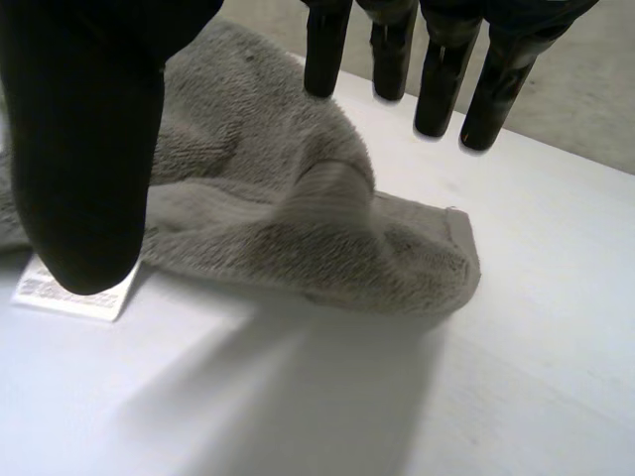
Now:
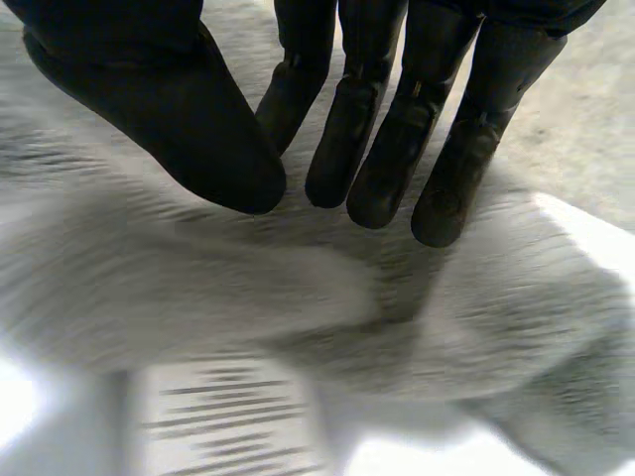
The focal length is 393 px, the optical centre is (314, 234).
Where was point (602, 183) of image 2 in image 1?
[596, 126]
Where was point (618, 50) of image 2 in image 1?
out of view
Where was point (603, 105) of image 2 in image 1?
[591, 49]
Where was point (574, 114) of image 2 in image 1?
[564, 61]
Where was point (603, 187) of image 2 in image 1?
[598, 130]
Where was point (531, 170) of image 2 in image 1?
[526, 120]
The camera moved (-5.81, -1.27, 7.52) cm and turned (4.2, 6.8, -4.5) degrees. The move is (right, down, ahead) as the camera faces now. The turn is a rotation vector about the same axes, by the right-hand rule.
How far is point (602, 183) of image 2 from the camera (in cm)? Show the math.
In image 1: (596, 126)
Lens distortion: small
Without the rotation = (596, 126) rotated by (-4.2, -6.8, 4.5) degrees = (533, 182)
Disparity in x = 533 - 602 = -69 px
Pixels from centre = 533 - 314 = 219 px
Depth = (focal length * move right - pixels from centre * move ahead) / disparity = (393 * (-5.81) - 219 * 7.52) / (-69) = (-2283.33 - 1646.88) / (-69) = -3930.21 / (-69) = 57.0 cm
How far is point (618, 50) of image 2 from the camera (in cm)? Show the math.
In image 1: out of view, so can't triangulate
Depth by eye ≈ 51.5 cm
